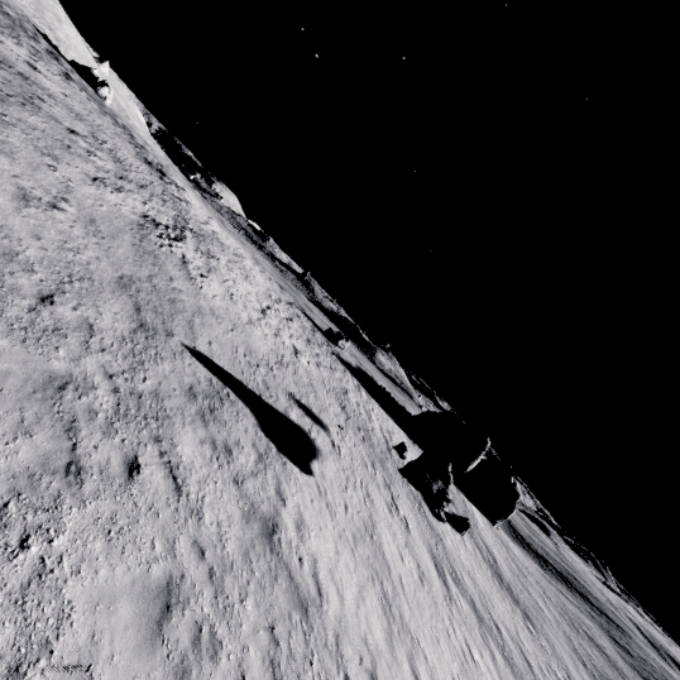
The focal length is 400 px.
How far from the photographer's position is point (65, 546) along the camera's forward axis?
5.77 metres

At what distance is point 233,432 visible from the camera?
1190cm

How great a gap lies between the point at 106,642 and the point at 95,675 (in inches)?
14.5

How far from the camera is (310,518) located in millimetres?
12529

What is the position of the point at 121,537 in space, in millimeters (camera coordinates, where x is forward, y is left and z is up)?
(6594, 3402, -3090)

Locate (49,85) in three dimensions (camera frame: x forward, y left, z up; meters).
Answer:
(18.48, 13.02, 11.49)

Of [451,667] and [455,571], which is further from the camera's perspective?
[455,571]

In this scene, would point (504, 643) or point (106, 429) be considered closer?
point (106, 429)

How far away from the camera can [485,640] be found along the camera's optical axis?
804 inches

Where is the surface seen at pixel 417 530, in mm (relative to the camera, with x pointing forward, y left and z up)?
(22533, -4342, -10505)

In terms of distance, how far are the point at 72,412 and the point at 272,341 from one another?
1455cm

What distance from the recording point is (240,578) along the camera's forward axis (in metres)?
8.31

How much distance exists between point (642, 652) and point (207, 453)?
9875 cm

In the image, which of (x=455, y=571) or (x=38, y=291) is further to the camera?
(x=455, y=571)

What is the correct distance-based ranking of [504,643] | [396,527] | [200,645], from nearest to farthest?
[200,645]
[396,527]
[504,643]

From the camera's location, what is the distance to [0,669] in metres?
4.44

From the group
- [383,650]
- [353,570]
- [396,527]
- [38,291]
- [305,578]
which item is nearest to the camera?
[38,291]

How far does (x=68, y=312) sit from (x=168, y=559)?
573cm

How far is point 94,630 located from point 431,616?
14520 mm

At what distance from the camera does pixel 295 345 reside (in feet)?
84.6

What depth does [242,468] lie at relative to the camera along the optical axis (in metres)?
11.0

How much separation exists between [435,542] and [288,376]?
13.8 m

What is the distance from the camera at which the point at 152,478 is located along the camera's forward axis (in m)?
7.97
